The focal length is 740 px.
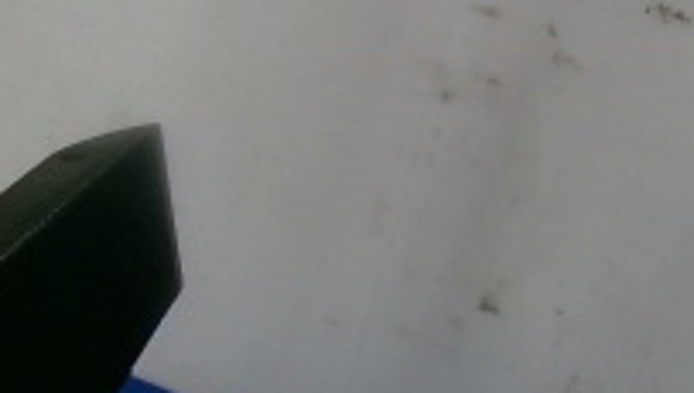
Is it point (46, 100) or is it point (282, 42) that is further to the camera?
point (46, 100)

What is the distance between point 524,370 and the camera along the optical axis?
26.4cm

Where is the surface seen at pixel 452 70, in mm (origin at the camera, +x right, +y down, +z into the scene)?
(37, -43, 249)

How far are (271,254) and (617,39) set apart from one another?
0.146 metres

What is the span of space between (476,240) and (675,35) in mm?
96

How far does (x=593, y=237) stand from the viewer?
247 millimetres

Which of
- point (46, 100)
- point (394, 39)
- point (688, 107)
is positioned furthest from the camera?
point (46, 100)

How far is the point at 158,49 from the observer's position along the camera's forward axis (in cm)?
28.0

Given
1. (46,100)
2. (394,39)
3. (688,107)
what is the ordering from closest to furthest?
(688,107) → (394,39) → (46,100)

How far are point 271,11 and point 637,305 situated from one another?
164 millimetres

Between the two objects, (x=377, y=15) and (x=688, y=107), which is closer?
(x=688, y=107)

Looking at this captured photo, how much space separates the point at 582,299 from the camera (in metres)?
0.252

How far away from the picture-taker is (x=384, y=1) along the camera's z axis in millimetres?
251

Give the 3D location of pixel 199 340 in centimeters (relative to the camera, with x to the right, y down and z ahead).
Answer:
(-5.5, 5.5, 29.9)

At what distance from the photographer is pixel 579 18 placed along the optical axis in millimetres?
234

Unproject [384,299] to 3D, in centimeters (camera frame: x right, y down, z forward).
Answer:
(1.4, 3.7, 27.3)

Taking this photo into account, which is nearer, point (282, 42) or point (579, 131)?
point (579, 131)

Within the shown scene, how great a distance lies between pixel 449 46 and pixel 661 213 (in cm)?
9.1

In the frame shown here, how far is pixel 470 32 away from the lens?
24.5 centimetres

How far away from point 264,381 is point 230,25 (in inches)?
5.30

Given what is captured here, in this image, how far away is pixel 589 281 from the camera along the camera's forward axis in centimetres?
25.0

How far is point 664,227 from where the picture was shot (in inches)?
9.42

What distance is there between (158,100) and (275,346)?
0.102 metres
